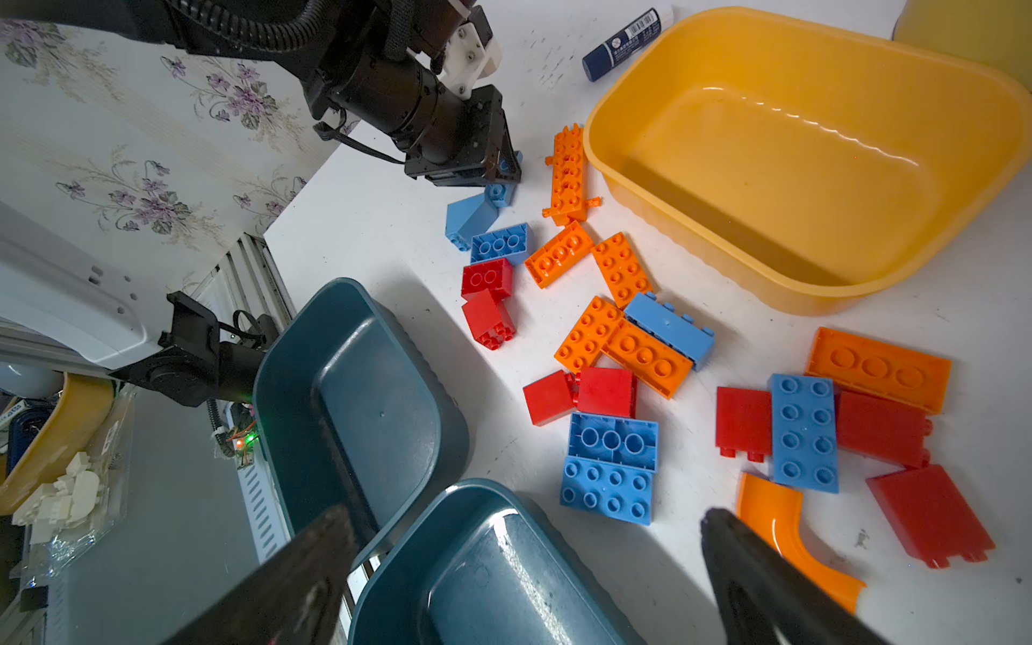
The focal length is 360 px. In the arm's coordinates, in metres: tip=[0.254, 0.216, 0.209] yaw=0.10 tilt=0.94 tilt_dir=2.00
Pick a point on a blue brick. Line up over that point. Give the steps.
Blue brick: at (801, 395)
Spot straight below the gripper: (625, 498)
Error right in the image ≈ 0.114 m
Error up in the image ≈ 0.056 m
Image right, in the arm's axes = (cos(yaw), sin(yaw)) = (cos(0.10), sin(0.10)) = (0.995, 0.100)
Image up, in the arm's axes = (-sin(yaw), cos(yaw)) = (-0.100, 0.995)
Move = error right × image right + error up × image up = 0.114 × (0.995, 0.100) + 0.056 × (-0.100, 0.995) = (0.108, 0.067) m
Target = tip + move = (0.254, 0.216) + (0.108, 0.067) = (0.362, 0.283) m
Distance to move = √(0.108² + 0.067²) = 0.127 m
Lined up to begin with (within 0.02 m)? 0.127 ≥ 0.02, so no
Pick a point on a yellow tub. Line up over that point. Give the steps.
Yellow tub: at (811, 151)
Spot straight below the gripper: (625, 498)
Error right in the image ≈ 0.169 m
Error up in the image ≈ 0.236 m
Image right, in the arm's axes = (cos(yaw), sin(yaw)) = (cos(0.10), sin(0.10)) = (0.995, 0.100)
Image up, in the arm's axes = (-sin(yaw), cos(yaw)) = (-0.100, 0.995)
Move = error right × image right + error up × image up = 0.169 × (0.995, 0.100) + 0.236 × (-0.100, 0.995) = (0.145, 0.252) m
Target = tip + move = (0.254, 0.216) + (0.145, 0.252) = (0.399, 0.468) m
Distance to move = √(0.145² + 0.252²) = 0.291 m
Lined up to begin with (within 0.02 m)? 0.291 ≥ 0.02, so no
